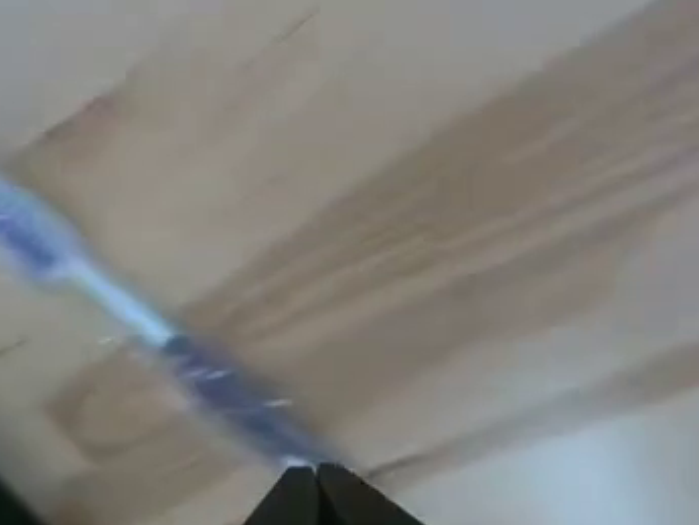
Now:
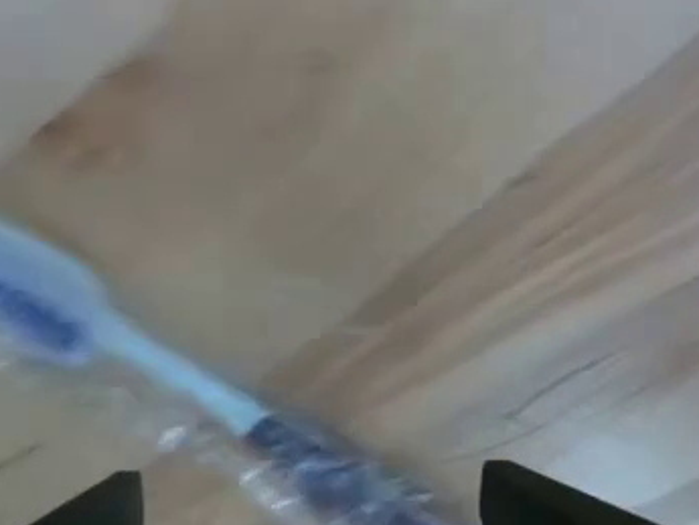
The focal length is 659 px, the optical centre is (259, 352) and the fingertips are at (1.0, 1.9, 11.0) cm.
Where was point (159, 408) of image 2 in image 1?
[104, 320]
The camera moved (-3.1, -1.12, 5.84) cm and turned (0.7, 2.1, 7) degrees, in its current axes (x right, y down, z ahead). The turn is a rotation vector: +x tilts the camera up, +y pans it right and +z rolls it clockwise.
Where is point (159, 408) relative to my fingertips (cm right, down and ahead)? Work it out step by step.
Same point in image 1: (104, 320)
Lens distortion: small
Corrected for the turn = (104, 320) rotated by (-0.7, -2.1, -7) degrees = (76, 349)
Parallax in x = 76 - 159 = -83 px
Pixels from centre = 76 - 259 = -183 px
Depth = (focal length * move right - pixels from centre * move ahead) / parallax = (659 * (-3.1) - (-183) * 5.84) / (-83) = (-2042.9 - (-1068.72)) / (-83) = -974.18 / (-83) = 11.7 cm
Right of the camera = (x - centre x) * depth / focal length = (159 - 259) * 11.7 / 659 = -1.8 cm
Down from the camera = (y - centre y) * depth / focal length = (408 - 352) * 11.7 / 659 = 1.0 cm
From the fingertips = (right, down, depth) - fingertips = (-1.8, 1.0, 11.7) - (1.0, 1.9, 11.0) = (-2.8, -0.9, 0.7) cm
Between the fingers? maybe
